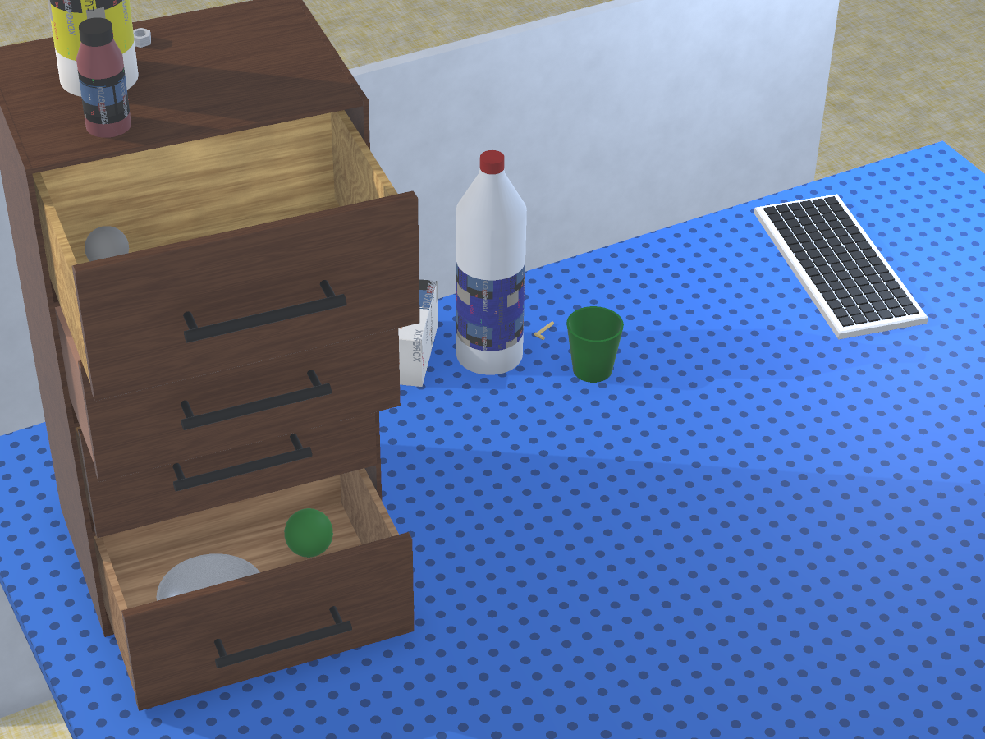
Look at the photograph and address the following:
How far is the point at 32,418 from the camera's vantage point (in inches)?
112.63

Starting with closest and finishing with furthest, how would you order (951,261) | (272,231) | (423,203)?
1. (272,231)
2. (951,261)
3. (423,203)

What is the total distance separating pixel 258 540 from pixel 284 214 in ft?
1.548

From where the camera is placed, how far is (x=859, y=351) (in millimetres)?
2605

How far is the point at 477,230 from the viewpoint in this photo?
241.5cm

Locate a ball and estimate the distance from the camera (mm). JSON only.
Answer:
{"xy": [105, 243], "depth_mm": 1906}

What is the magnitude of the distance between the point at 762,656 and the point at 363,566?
462 mm

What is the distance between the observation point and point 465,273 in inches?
97.22

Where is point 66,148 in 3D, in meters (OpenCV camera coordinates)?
(-0.396, -0.206, 1.824)

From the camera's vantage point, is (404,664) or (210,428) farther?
(404,664)

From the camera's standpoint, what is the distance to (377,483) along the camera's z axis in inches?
87.29

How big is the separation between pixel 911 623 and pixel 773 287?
63.2 cm

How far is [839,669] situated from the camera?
2176mm

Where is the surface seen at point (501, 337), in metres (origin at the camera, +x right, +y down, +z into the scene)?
(0.012, -0.041, 2.523)

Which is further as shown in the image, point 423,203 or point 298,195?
point 423,203

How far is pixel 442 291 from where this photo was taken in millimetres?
3109

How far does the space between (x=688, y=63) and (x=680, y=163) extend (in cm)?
18.9

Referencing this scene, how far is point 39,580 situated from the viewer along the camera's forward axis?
89.21 inches
